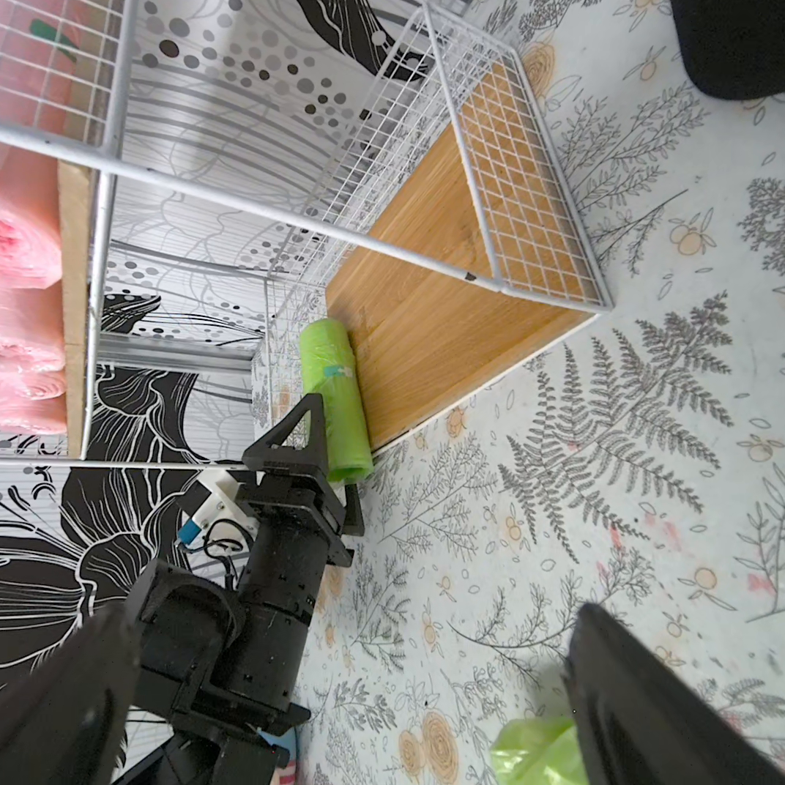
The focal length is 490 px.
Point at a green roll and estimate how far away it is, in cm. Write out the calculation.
Location: (325, 351)
Opposite edges: (319, 320), (348, 483)
Apparent span = sqrt((348 - 319)^2 + (483 - 320)^2) = 166 px
Real span ≈ 14.5 cm
Distance = focal length * real span / apparent span = 490 * 14.5 / 166 = 42.8 cm
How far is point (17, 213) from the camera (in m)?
0.18
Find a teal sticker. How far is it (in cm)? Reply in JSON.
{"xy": [42, 30], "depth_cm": 20.6}
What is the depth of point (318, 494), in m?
0.37
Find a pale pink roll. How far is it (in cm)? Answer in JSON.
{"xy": [3, 326], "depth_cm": 22.4}
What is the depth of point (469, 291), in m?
0.35
